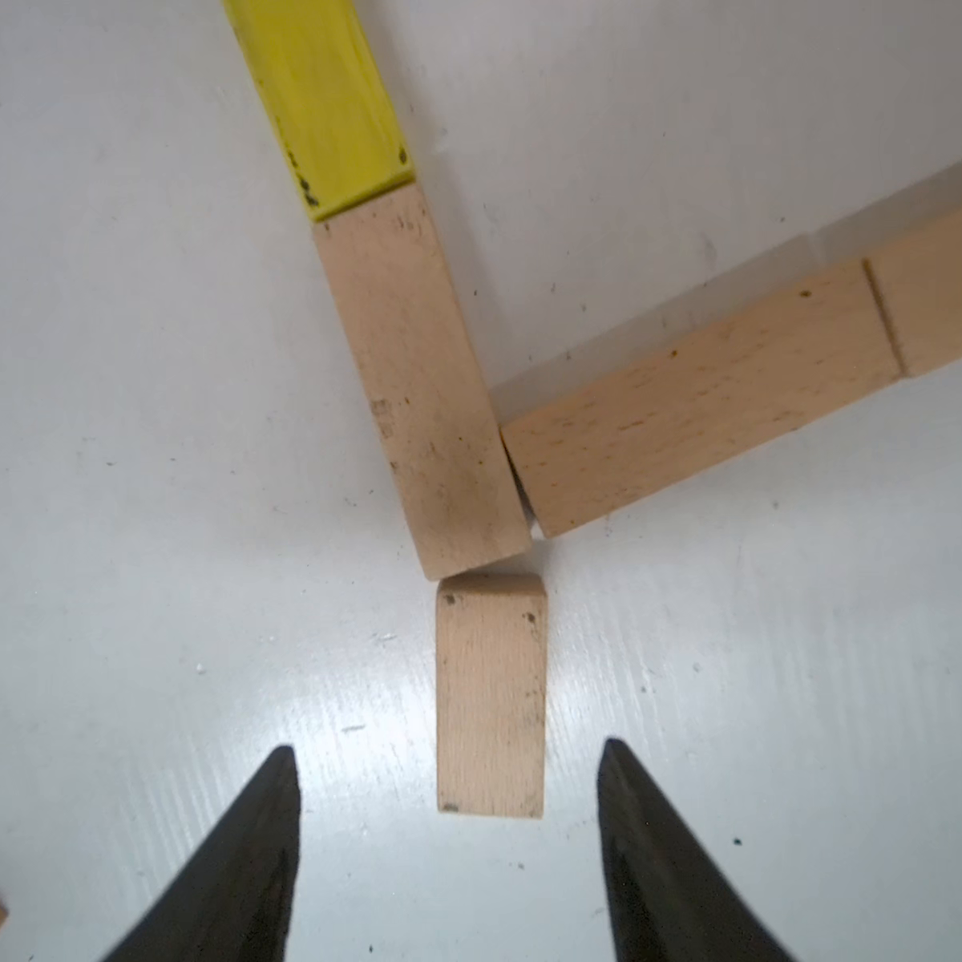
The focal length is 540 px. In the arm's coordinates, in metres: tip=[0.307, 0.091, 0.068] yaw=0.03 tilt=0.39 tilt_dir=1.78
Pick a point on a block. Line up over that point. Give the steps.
Block: at (489, 626)
Spot straight below the gripper: (446, 661)
Error right in the image: about 0.011 m
Error up in the image: about 0.009 m
Image right, in the arm's axes = (cos(yaw), sin(yaw)) = (cos(0.03), sin(0.03)) = (1.000, 0.030)
Image up, in the arm's axes = (-sin(yaw), cos(yaw)) = (-0.030, 1.000)
Move = error right * image right + error up * image up = 0.011 * (1.000, 0.030) + 0.009 * (-0.030, 1.000) = (0.011, 0.009) m
Target = tip + move = (0.307, 0.091) + (0.011, 0.009) = (0.318, 0.100) m
Distance to move = sqrt(0.011^2 + 0.009^2) = 0.014 m
Already lined up (within 0.02 m)? 0.014 < 0.02, so yes
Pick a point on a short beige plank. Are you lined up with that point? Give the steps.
Short beige plank: at (778, 365)
Spot straight below the gripper: (446, 661)
Error right in the image: about 0.078 m
Error up in the image: about 0.072 m
Image right, in the arm's axes = (cos(yaw), sin(yaw)) = (cos(0.03), sin(0.03)) = (1.000, 0.030)
Image up, in the arm's axes = (-sin(yaw), cos(yaw)) = (-0.030, 1.000)
Move = error right * image right + error up * image up = 0.078 * (1.000, 0.030) + 0.072 * (-0.030, 1.000) = (0.076, 0.074) m
Target = tip + move = (0.307, 0.091) + (0.076, 0.074) = (0.383, 0.165) m
Distance to move = sqrt(0.076^2 + 0.074^2) = 0.106 m
Lined up (within 0.02 m)? 0.106 >= 0.02, so no
